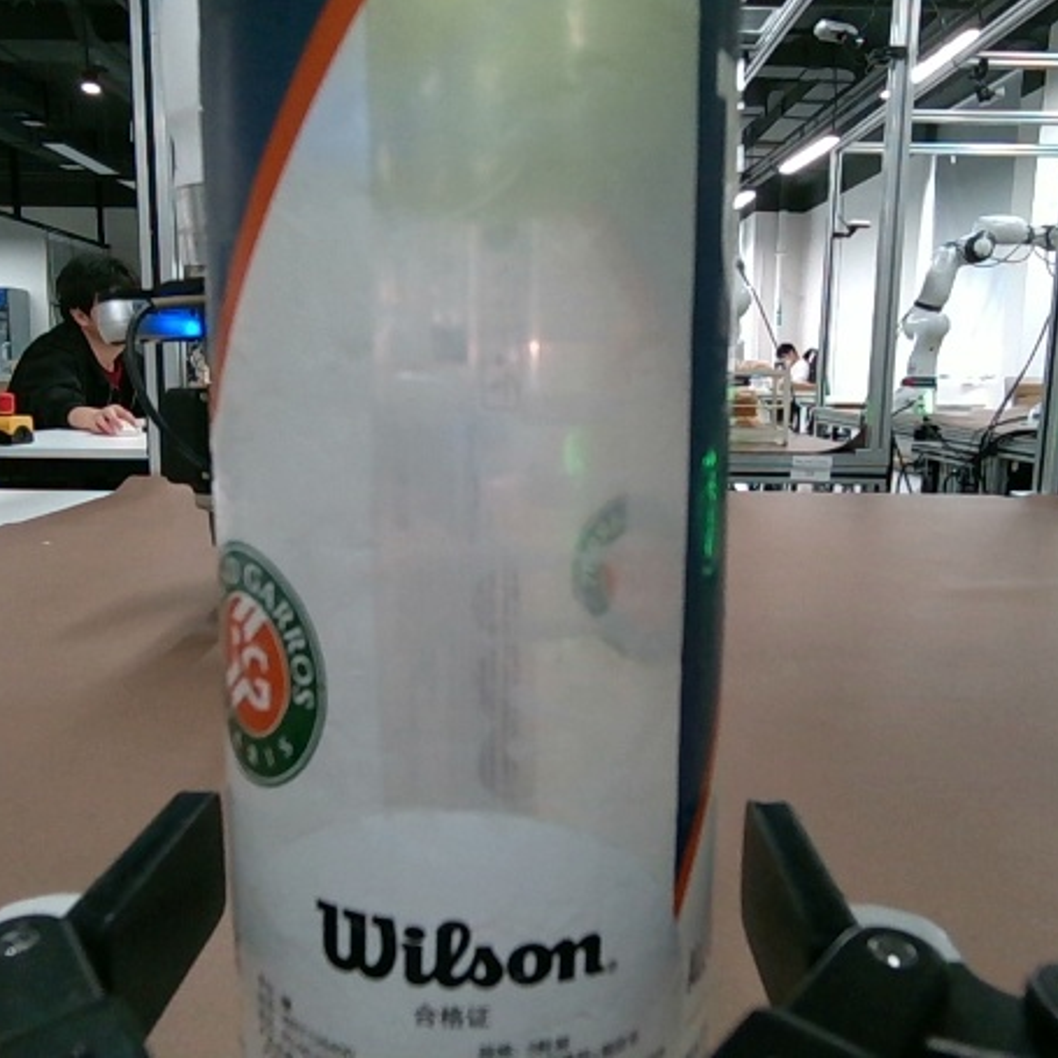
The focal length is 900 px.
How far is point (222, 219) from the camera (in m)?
0.10
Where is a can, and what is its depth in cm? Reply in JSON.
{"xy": [468, 140], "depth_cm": 9.1}
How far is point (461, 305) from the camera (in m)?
0.09
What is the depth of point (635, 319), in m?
0.10
